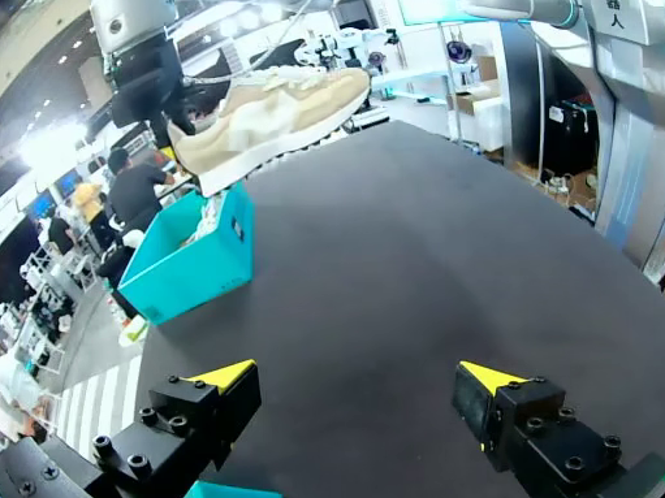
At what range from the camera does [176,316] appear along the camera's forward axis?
558 millimetres

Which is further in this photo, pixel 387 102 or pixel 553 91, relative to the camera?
pixel 387 102

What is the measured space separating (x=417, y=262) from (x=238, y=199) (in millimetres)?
489

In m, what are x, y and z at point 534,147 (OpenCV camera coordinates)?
(1.560, -0.834, 1.634)

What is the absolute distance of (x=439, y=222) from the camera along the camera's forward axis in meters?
0.498

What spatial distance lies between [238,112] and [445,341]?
389mm

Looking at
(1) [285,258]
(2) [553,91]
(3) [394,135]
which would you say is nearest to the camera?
(1) [285,258]

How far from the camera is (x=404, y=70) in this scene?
7.712 ft

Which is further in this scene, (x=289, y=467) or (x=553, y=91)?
(x=553, y=91)

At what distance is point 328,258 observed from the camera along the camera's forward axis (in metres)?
0.530

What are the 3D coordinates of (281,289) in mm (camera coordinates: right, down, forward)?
(-96, 75, 506)

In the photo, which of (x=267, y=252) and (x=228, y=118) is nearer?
(x=228, y=118)

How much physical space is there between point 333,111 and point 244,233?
1.316ft

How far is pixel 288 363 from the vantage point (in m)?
0.380

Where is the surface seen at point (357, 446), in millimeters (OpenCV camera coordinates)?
(23, 228, 258)

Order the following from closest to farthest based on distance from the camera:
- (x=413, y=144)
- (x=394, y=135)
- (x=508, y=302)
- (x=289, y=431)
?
(x=289, y=431)
(x=508, y=302)
(x=413, y=144)
(x=394, y=135)

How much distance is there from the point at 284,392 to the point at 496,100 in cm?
224.3

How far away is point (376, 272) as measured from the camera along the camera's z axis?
458 millimetres

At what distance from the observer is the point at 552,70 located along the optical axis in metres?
1.154

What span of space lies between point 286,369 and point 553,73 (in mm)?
2301

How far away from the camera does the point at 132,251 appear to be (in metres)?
1.253

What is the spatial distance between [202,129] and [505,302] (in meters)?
0.478

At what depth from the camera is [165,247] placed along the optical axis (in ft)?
2.445
